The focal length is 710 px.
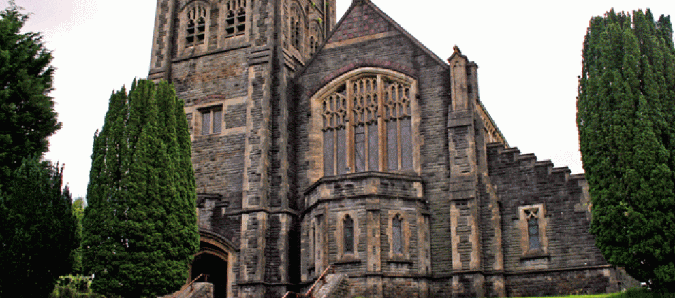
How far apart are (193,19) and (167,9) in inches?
57.9

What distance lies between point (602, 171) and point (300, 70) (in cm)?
1474

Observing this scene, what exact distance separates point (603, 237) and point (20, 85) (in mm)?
22255

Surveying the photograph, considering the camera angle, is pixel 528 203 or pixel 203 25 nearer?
pixel 528 203

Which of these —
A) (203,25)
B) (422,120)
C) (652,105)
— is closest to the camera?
(652,105)

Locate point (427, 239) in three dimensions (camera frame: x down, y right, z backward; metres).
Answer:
(3.19, 3.18, -24.99)

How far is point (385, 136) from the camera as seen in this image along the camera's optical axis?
90.7 feet

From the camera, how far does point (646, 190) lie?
17.6 metres

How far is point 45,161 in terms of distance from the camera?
1013 inches

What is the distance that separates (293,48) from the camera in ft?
102

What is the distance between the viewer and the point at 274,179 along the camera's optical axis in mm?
27453

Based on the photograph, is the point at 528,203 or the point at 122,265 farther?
the point at 528,203

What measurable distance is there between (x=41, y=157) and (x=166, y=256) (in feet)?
32.6

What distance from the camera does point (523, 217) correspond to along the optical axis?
24878 millimetres

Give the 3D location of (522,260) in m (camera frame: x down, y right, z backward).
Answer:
(3.89, 6.40, -24.45)

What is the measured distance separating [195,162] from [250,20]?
684cm

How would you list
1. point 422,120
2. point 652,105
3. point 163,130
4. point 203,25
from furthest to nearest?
1. point 203,25
2. point 422,120
3. point 163,130
4. point 652,105

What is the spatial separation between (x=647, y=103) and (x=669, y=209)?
288 centimetres

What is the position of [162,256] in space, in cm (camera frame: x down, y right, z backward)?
(321, -521, -2113)

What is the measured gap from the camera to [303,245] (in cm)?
2568

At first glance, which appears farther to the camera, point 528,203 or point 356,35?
point 356,35

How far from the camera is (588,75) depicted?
20.3 meters

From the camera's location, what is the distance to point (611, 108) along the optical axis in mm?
19193
